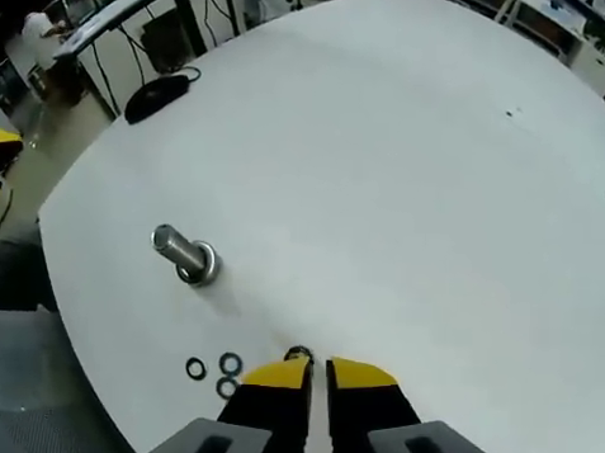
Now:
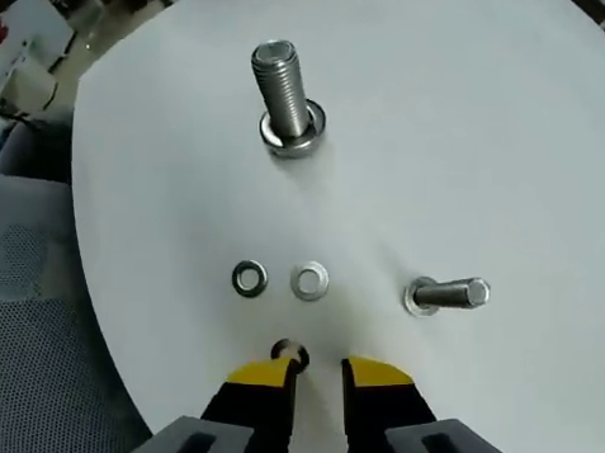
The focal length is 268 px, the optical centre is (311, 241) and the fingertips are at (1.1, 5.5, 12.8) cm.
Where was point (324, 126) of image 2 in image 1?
[216, 259]
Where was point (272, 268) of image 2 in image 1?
[207, 359]
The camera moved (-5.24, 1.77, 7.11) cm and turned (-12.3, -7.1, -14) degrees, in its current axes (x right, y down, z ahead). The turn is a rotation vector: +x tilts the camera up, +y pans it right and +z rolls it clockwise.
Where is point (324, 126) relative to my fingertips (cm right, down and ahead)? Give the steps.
Match in image 1: (216, 259)
Lens distortion: too large to triangulate
Estimated depth: about 13.5 cm
Right of the camera: about 0.7 cm
Down from the camera: about -6.2 cm
Offset = (right, down, depth) - fingertips = (0.7, -6.2, 13.5) - (1.1, 5.5, 12.8) = (-0.4, -11.7, 0.7) cm
Would the fingertips close on that exact spot? no
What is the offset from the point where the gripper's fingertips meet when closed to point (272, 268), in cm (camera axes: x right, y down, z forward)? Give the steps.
Match in image 1: (207, 359)
Lens distortion: too large to triangulate
Estimated depth: about 13.7 cm
Right of the camera = (x - centre x) * depth / focal length = (272 - 311) * 13.7 / 268 = -2.0 cm
Down from the camera = (y - centre y) * depth / focal length = (268 - 241) * 13.7 / 268 = 1.4 cm
Offset = (right, down, depth) - fingertips = (-2.0, 1.4, 13.7) - (1.1, 5.5, 12.8) = (-3.1, -4.1, 0.9) cm
Would the fingertips close on that exact spot? no
